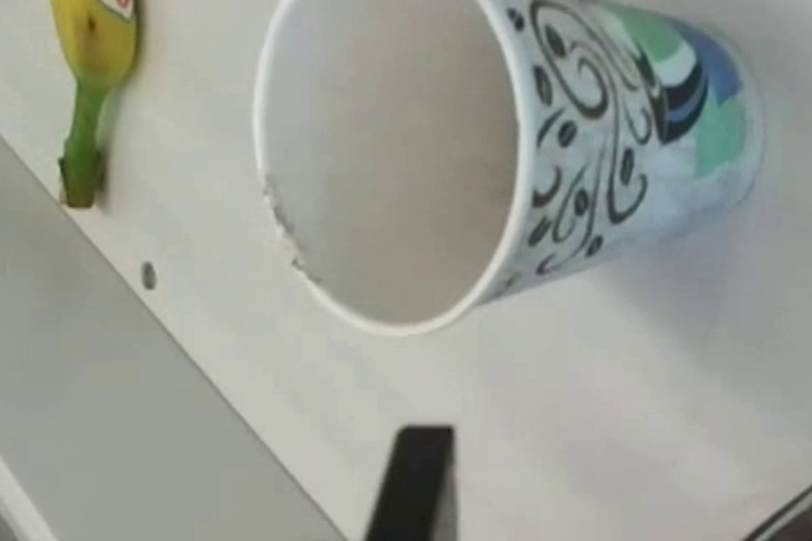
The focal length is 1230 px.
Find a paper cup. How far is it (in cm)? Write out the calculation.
Pixel: (470, 177)
Edges: (263, 184), (680, 20)
Apparent span = √((680 - 263)² + (184 - 20)²) = 448 px
True span ≈ 11.4 cm
Depth = focal length · true span / apparent span = 1230 · 11.4 / 448 = 31.3 cm
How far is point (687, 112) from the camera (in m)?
0.303
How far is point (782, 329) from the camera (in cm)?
34.8
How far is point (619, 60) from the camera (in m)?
0.283
